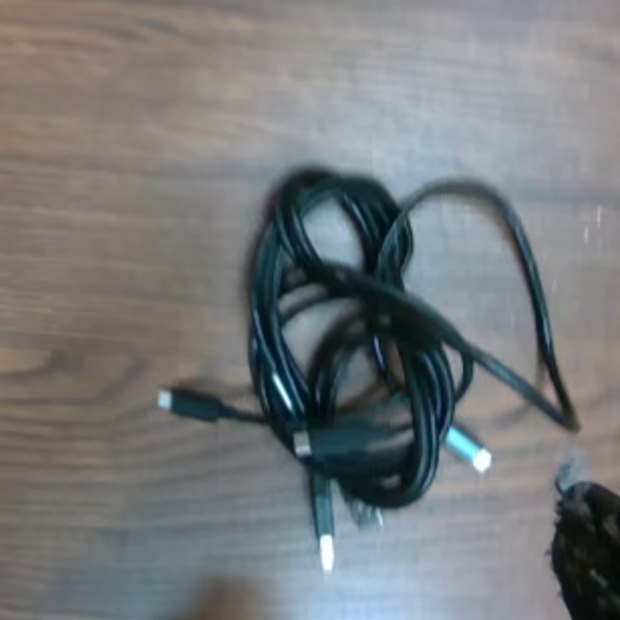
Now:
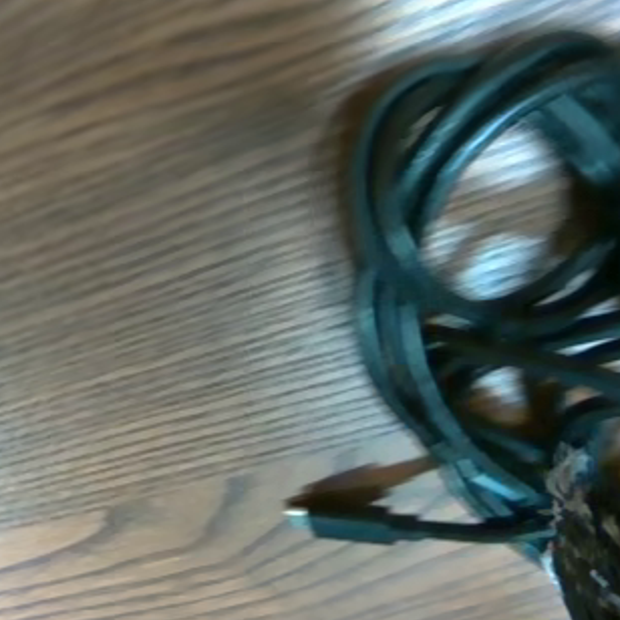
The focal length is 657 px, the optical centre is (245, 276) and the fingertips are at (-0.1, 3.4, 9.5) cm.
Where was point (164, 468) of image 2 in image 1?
[105, 335]
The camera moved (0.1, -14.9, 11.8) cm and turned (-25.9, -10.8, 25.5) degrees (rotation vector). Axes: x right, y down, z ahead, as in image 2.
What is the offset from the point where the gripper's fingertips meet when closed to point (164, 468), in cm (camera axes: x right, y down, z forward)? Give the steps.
Same point in image 1: (105, 335)
Lens distortion: small
With the camera's turn undone = (105, 335) rotated by (25.9, 10.8, -25.5) degrees = (198, 68)
Parallax in y = 68 - 468 = -400 px
Pixels from centre = 68 - 276 = -208 px
Depth = (focal length · move down - pixels from centre · move ahead) / parallax = (657 · (-14.9) - (-208) · 11.8) / (-400) = (-9789.3 - (-2454.4)) / (-400) = -7334.9 / (-400) = 18.3 cm
Right of the camera = (x - centre x) · depth / focal length = (164 - 245) · 18.3 / 657 = -2.3 cm
Down from the camera = (y - centre y) · depth / focal length = (468 - 276) · 18.3 / 657 = 5.3 cm
From the fingertips = (right, down, depth) - fingertips = (-2.3, 5.3, 18.3) - (-0.1, 3.4, 9.5) = (-2.2, 1.9, 8.8) cm
Between the fingers? no
